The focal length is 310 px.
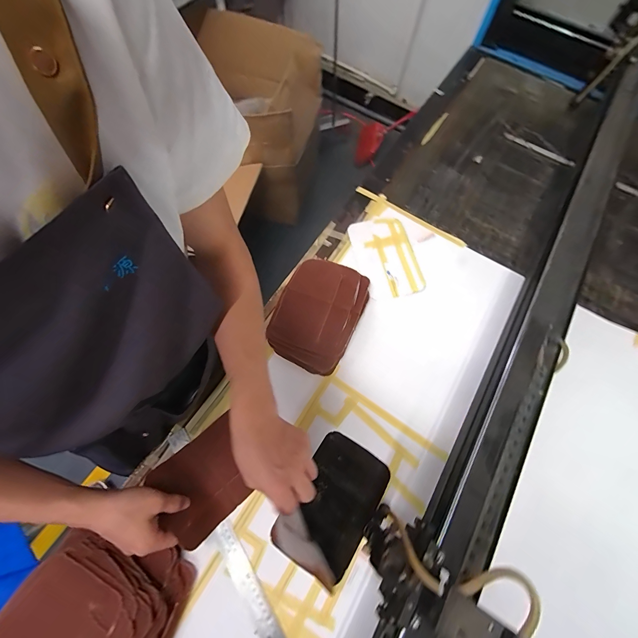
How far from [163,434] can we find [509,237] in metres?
0.827

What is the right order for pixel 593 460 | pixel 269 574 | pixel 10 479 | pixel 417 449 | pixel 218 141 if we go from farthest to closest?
pixel 593 460 → pixel 417 449 → pixel 269 574 → pixel 10 479 → pixel 218 141

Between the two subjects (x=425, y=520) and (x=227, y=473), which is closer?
(x=425, y=520)

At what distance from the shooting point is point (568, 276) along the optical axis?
1.805 ft

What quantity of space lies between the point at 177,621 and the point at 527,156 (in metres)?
1.209

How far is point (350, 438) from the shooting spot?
549mm

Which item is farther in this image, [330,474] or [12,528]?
[12,528]

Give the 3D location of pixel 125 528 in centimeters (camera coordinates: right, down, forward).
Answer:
(-24.0, 26.1, 38.5)

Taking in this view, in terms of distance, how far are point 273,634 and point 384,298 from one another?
0.574 m

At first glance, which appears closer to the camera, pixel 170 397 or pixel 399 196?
pixel 170 397

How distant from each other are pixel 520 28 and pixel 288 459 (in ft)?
4.292

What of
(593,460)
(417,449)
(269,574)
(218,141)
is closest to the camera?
(218,141)

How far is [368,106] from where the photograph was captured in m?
1.767

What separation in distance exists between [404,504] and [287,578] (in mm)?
213

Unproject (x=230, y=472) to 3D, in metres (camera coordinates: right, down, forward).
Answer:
(-0.147, 0.254, 0.513)

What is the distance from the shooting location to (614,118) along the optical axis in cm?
60.6

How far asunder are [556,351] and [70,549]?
0.777 meters

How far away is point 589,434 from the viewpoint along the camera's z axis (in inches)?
24.65

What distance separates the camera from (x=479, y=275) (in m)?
0.676

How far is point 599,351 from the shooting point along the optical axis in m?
0.647

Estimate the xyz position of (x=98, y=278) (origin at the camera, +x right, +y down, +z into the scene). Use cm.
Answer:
(-17.5, -3.2, 24.4)

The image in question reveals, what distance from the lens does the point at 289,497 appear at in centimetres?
36.7

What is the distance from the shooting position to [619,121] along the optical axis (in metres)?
0.597
